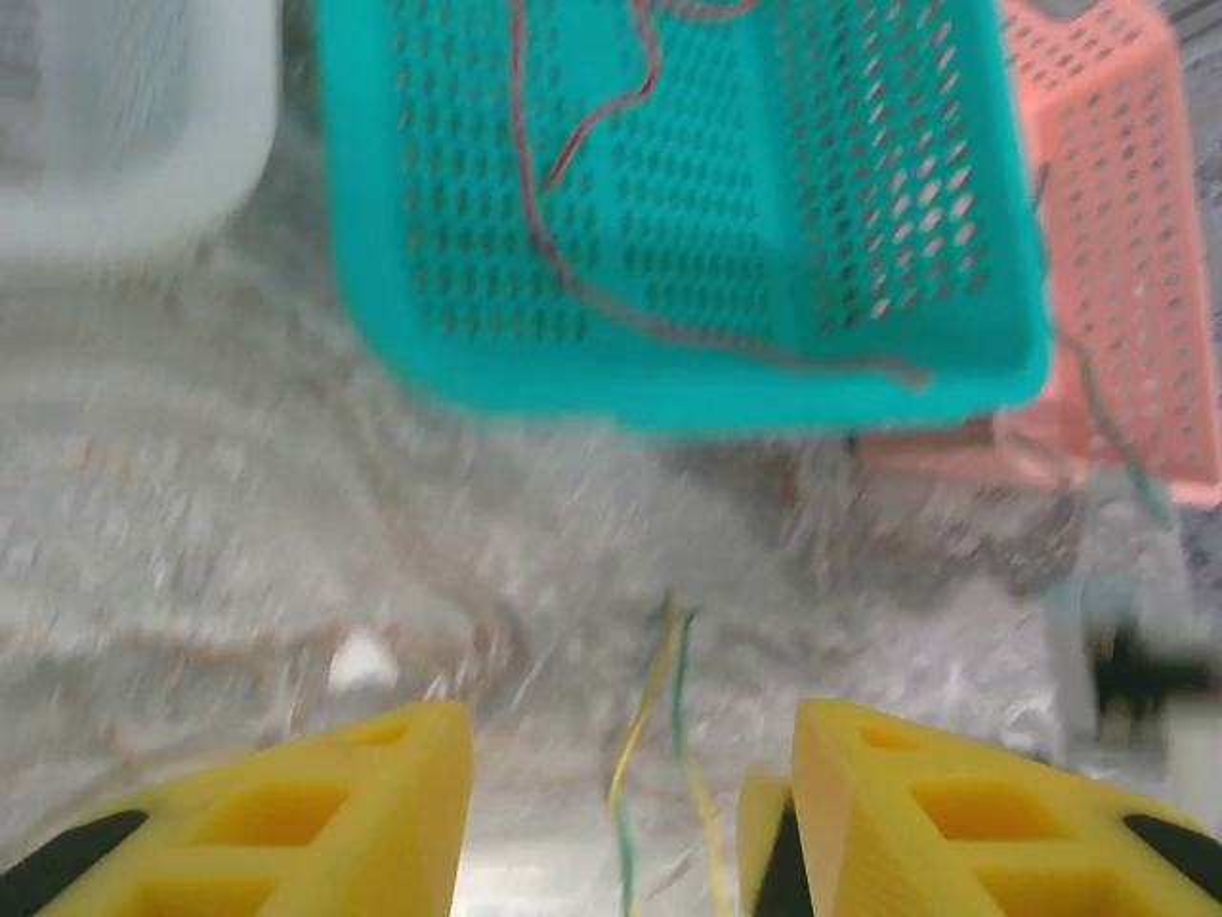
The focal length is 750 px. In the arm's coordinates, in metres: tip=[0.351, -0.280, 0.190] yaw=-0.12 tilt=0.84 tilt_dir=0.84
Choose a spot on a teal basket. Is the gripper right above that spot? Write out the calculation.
Teal basket: at (812, 191)
Where the gripper would land: (337, 668)
Offset right in the image ≈ 0.191 m
Offset up in the image ≈ 0.212 m
Image right, in the arm's axes = (cos(yaw), sin(yaw)) = (cos(-0.12), sin(-0.12)) = (0.993, -0.120)
Image up, in the arm's axes = (-sin(yaw), cos(yaw)) = (0.120, 0.993)
Move = offset right * image right + offset up * image up = 0.191 * (0.993, -0.120) + 0.212 * (0.120, 0.993) = (0.215, 0.188) m
Goal = tip + move = (0.351, -0.280) + (0.215, 0.188) = (0.566, -0.092) m
Distance to move = sqrt(0.215^2 + 0.188^2) = 0.286 m
Lined up (within 0.02 m)? 0.286 >= 0.02, so no
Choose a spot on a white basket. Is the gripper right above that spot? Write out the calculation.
White basket: at (138, 104)
Where the gripper would land: (337, 668)
Offset right in the image ≈ -0.070 m
Offset up in the image ≈ 0.142 m
Image right, in the arm's axes = (cos(yaw), sin(yaw)) = (cos(-0.12), sin(-0.12)) = (0.993, -0.120)
Image up, in the arm's axes = (-sin(yaw), cos(yaw)) = (0.120, 0.993)
Move = offset right * image right + offset up * image up = -0.070 * (0.993, -0.120) + 0.142 * (0.120, 0.993) = (-0.052, 0.149) m
Goal = tip + move = (0.351, -0.280) + (-0.052, 0.149) = (0.299, -0.131) m
Distance to move = sqrt((-0.052)^2 + 0.149^2) = 0.158 m
Lined up (within 0.02 m)? 0.158 >= 0.02, so no
